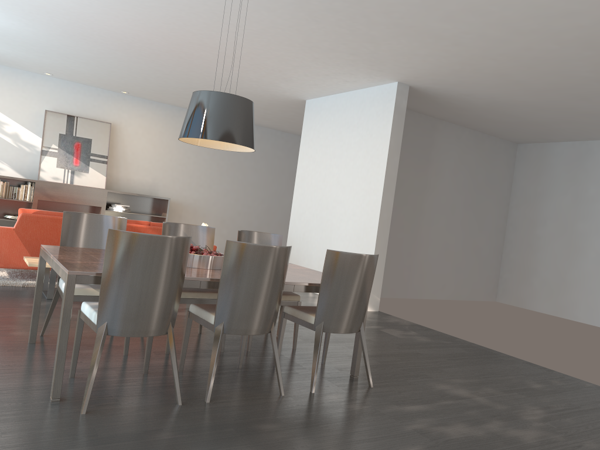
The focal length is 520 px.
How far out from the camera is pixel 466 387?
4123 mm

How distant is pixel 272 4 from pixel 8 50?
18.0ft

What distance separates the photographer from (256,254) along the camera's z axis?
3156mm

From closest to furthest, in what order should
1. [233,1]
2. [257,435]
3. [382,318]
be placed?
[257,435], [233,1], [382,318]

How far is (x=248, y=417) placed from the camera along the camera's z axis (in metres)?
2.94

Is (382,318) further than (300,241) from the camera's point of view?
No

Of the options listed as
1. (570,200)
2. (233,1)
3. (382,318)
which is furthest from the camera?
(570,200)

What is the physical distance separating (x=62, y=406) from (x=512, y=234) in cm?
919

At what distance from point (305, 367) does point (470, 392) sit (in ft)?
4.20

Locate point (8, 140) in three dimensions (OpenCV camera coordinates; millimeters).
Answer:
(-5380, -1479, 9589)

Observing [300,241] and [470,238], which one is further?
[470,238]

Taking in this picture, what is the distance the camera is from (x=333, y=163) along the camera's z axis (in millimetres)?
8067

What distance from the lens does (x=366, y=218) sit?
23.9 ft

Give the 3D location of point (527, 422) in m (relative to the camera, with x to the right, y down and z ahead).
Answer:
(1.53, 1.36, 3.49)

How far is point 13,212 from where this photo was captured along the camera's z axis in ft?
31.5

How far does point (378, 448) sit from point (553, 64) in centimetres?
465

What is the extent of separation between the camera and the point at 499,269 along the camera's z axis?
33.7ft

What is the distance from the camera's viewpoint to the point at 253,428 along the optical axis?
9.21 ft

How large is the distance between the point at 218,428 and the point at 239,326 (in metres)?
0.65

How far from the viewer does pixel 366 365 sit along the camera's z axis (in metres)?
3.80

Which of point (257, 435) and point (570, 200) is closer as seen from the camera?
point (257, 435)

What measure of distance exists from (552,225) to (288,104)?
5305 millimetres

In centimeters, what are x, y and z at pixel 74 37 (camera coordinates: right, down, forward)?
(-304, -247, 701)
